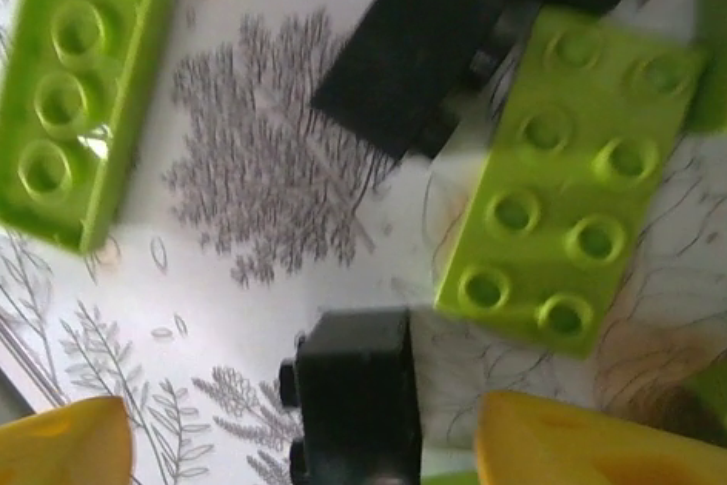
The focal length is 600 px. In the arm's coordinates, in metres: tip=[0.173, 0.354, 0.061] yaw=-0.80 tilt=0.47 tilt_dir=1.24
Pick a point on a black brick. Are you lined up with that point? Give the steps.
Black brick: pixel (358, 436)
Going straight down, the gripper lands at: (322, 392)
Error right in the picture ≈ 0.006 m
Error up in the picture ≈ -0.008 m
Picture right, in the arm's axes = (cos(yaw), sin(yaw)) = (cos(-0.80), sin(-0.80)) = (0.697, -0.717)
Picture up, in the arm's axes = (-sin(yaw), cos(yaw)) = (0.717, 0.697)
Move = error right × picture right + error up × picture up = 0.006 × (0.697, -0.717) + (-0.008) × (0.717, 0.697) = (-0.002, -0.010) m
Goal = tip + move = (0.173, 0.354) + (-0.002, -0.010) = (0.171, 0.344) m
Distance to move = √((-0.002)² + (-0.010)²) = 0.010 m
Lined up (within 0.02 m)? 0.010 < 0.02, so yes
